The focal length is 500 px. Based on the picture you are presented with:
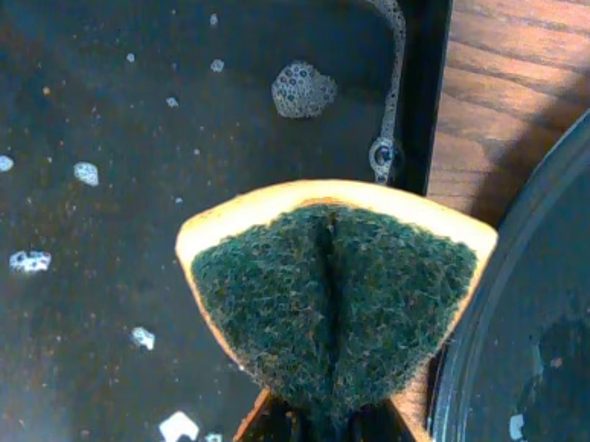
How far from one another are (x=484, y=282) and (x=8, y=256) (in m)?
0.177

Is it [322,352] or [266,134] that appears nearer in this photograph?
[322,352]

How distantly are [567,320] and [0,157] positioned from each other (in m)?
0.227

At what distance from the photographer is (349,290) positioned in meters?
0.081

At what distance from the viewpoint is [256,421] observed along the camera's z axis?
72 millimetres

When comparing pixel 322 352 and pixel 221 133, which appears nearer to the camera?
pixel 322 352

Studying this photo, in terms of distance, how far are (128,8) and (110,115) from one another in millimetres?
41

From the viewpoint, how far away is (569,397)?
190mm

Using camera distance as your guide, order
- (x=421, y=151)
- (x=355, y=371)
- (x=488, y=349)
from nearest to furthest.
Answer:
(x=355, y=371), (x=421, y=151), (x=488, y=349)

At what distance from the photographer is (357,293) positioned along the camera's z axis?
0.080 meters

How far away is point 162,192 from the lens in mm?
191

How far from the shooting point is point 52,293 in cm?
19.1

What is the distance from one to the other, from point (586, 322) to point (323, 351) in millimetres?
158

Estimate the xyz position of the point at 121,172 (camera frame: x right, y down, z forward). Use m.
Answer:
(-0.065, -0.018, 0.191)

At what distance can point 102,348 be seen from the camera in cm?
19.1

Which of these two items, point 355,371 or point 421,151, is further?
point 421,151

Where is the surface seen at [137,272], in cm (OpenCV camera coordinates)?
(-5.9, 1.9, 19.1)

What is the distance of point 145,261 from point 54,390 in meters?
0.060

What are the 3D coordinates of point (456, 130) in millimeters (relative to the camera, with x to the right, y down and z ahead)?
(64, -36, 194)

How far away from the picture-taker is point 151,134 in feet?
0.627

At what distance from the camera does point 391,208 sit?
82 millimetres

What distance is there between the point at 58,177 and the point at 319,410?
0.154 m

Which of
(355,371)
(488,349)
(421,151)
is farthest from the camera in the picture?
(488,349)
